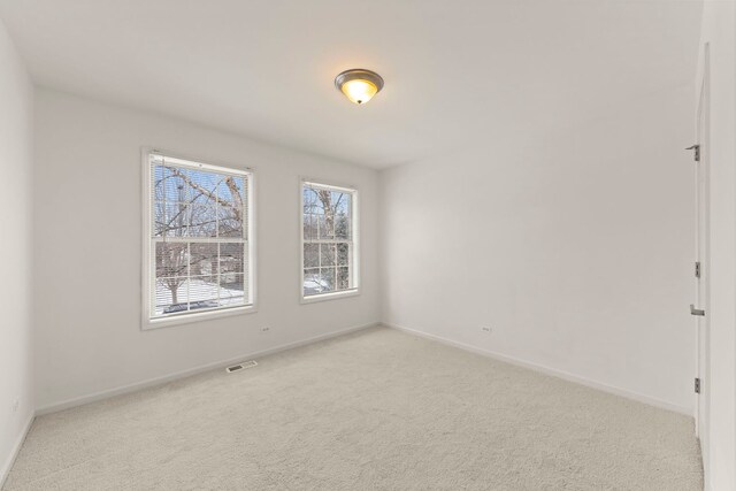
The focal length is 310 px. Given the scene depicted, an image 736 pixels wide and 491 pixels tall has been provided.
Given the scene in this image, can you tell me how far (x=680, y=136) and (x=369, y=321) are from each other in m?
4.15

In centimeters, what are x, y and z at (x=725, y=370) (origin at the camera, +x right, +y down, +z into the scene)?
(126, 44, 110)

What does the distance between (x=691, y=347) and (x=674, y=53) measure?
2.17 m

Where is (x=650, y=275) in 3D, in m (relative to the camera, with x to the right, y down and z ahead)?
(2.39, 0.25, 2.63)

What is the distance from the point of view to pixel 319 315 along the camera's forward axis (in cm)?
436

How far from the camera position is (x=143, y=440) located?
2.13 metres

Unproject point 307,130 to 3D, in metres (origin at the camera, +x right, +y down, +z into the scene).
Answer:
(-0.67, -1.28, 3.45)

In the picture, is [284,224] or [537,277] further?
[284,224]

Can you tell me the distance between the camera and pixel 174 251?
323cm

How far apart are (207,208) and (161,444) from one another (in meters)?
2.25

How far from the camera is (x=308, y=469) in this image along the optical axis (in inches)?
73.6

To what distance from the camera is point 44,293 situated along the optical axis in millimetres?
2494

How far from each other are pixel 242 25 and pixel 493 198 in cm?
304

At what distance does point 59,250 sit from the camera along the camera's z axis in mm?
2559

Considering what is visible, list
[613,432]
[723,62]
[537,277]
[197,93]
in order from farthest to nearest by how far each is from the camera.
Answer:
[537,277] → [197,93] → [613,432] → [723,62]

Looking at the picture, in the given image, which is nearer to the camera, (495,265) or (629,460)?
(629,460)

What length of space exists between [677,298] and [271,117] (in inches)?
154

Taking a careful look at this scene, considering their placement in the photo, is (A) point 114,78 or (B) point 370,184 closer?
(A) point 114,78

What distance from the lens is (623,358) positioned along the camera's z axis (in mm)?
2770

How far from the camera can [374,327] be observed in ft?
16.5

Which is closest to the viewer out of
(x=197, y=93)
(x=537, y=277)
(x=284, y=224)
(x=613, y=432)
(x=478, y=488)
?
(x=478, y=488)

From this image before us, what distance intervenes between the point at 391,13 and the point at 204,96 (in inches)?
70.9

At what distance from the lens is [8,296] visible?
6.18ft
